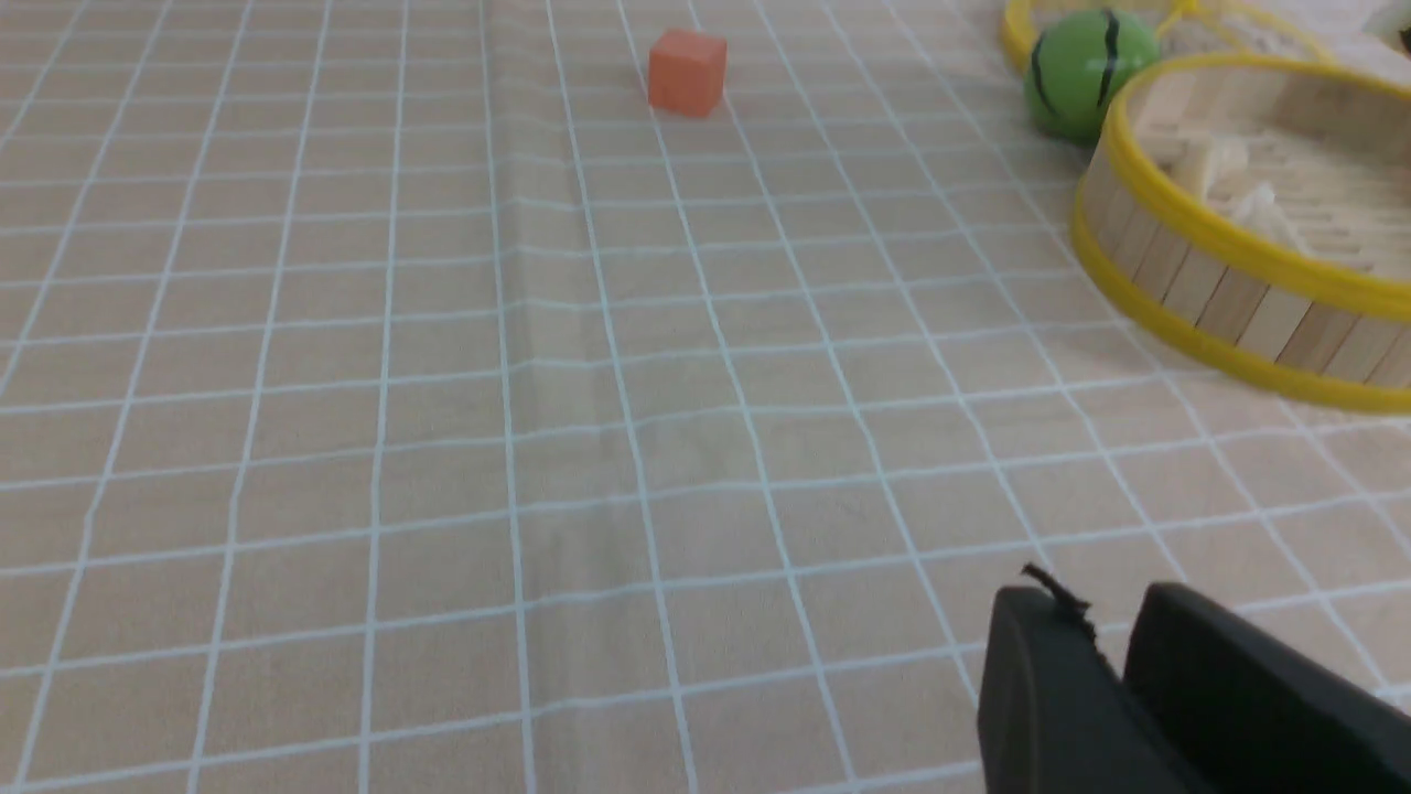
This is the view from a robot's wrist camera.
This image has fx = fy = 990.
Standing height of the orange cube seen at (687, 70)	3.6 centimetres
